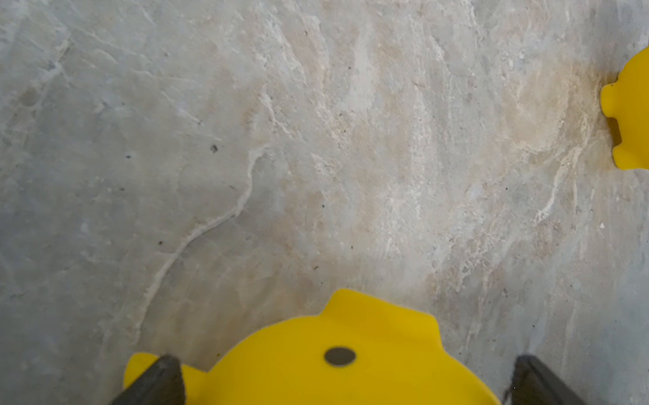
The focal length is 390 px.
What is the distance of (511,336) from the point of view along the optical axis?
246 millimetres

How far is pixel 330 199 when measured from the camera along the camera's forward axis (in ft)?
0.553

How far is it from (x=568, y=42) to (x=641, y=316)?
259 mm

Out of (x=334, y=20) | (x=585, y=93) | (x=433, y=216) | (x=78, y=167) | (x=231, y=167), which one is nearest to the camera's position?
(x=78, y=167)

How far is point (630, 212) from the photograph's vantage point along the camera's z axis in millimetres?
358

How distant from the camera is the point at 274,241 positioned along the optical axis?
15.5 centimetres

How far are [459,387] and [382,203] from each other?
0.328 feet

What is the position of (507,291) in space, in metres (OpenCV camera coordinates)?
(0.114, 0.050, 0.243)

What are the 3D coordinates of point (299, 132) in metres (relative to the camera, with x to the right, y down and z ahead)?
(-0.010, -0.027, 0.159)

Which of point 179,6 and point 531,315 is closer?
point 179,6

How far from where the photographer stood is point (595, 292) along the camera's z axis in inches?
12.33

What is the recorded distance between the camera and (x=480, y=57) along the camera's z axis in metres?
0.226

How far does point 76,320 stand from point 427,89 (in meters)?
0.173

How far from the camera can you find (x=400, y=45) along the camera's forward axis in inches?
7.44

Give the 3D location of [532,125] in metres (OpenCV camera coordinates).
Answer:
(0.145, -0.050, 0.259)

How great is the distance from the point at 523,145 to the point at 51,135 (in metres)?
0.254

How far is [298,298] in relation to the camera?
161 mm

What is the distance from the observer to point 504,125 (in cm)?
24.0

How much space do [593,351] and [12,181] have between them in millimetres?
375

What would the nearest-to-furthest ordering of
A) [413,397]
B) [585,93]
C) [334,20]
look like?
[413,397]
[334,20]
[585,93]

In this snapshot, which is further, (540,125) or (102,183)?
(540,125)

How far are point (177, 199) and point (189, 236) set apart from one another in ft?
0.041

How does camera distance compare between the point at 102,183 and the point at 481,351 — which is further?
the point at 481,351
